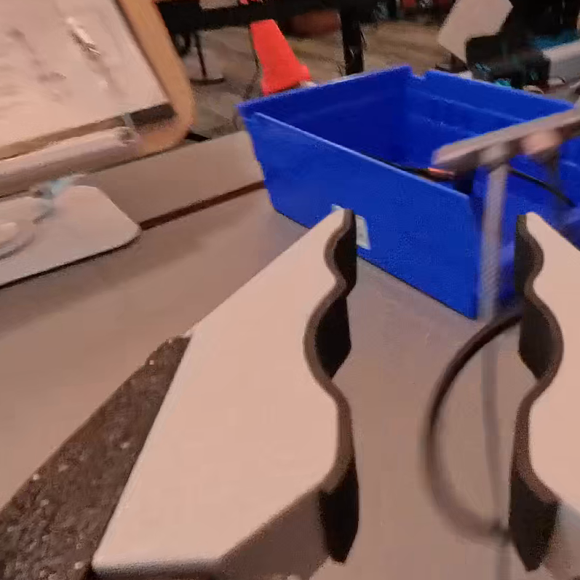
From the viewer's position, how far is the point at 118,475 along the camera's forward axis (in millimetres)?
80

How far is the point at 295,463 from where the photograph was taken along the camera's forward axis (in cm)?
7.6

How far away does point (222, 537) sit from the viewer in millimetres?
69

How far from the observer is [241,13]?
6.546 feet

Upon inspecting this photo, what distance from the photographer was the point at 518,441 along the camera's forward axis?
73mm

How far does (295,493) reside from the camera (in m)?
0.072

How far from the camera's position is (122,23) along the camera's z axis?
1.697 ft

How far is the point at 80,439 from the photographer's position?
87 millimetres
